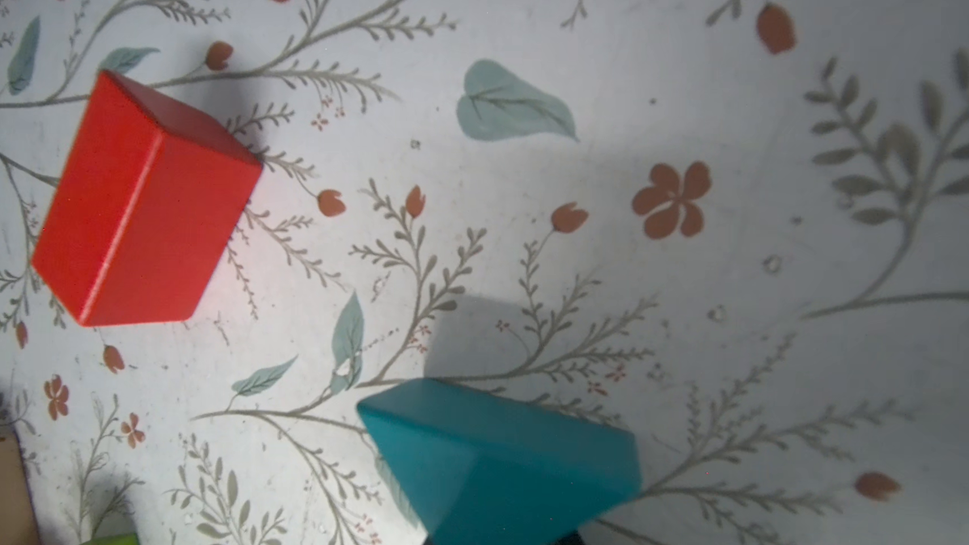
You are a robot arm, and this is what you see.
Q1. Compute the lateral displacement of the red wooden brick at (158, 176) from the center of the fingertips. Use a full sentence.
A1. Laterally, the red wooden brick at (158, 176) lies away from the gripper tips by 0.092 meters left.

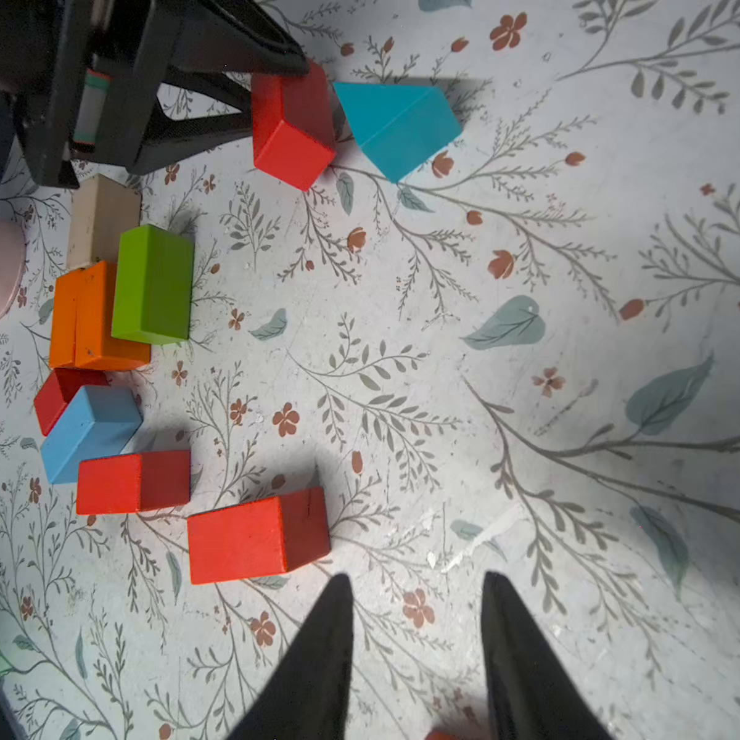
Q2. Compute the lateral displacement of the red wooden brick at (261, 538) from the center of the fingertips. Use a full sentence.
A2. Laterally, the red wooden brick at (261, 538) lies away from the gripper tips by 0.068 meters left.

